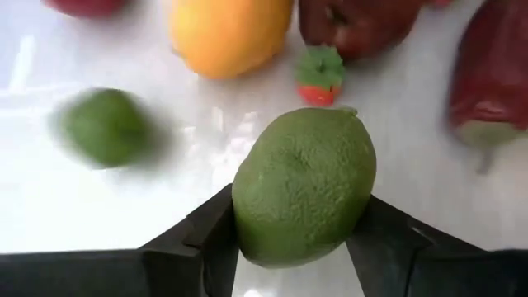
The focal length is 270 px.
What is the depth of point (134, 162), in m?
0.180
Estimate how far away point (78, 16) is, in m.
0.197
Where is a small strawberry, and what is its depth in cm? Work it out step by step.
Location: (319, 73)
Endpoints: (296, 69), (342, 80)
Size in the image = sqrt((342 - 296)^2 + (80 - 69)^2) = 47 px
Actual size ≈ 2.7 cm
Distance from the camera = focal length * actual size / size in the image = 270 * 2.7 / 47 = 15.5 cm
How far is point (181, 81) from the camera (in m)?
0.192
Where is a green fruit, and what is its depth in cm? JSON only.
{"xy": [303, 184], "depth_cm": 7.5}
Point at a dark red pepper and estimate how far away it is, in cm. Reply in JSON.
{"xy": [488, 104], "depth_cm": 13.4}
